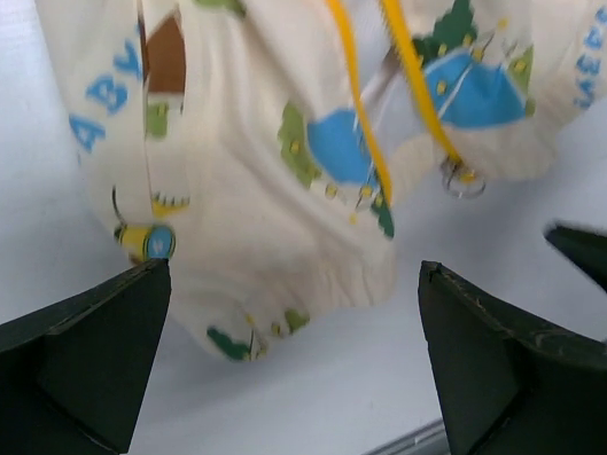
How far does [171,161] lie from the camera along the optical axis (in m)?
0.17

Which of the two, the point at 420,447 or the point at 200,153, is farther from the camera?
the point at 420,447

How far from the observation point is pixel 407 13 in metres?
0.19

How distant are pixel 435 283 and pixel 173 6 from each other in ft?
0.43

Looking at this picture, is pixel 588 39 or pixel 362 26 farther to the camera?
pixel 588 39

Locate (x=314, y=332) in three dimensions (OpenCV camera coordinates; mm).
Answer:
(7, 60, 256)

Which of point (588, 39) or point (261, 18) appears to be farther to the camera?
point (588, 39)

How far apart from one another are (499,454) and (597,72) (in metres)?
0.23

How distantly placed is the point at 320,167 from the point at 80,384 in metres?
0.12

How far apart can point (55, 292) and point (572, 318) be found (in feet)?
1.12

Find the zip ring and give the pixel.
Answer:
(462, 179)

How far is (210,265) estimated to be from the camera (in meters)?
0.19

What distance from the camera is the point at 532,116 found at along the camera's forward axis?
0.692 feet

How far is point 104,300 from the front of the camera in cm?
10.6

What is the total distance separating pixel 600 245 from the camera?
0.495ft

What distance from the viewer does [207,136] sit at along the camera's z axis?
17.8 centimetres

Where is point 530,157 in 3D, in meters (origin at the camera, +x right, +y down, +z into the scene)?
(0.115, -0.035, 0.224)

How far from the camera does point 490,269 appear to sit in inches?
11.47
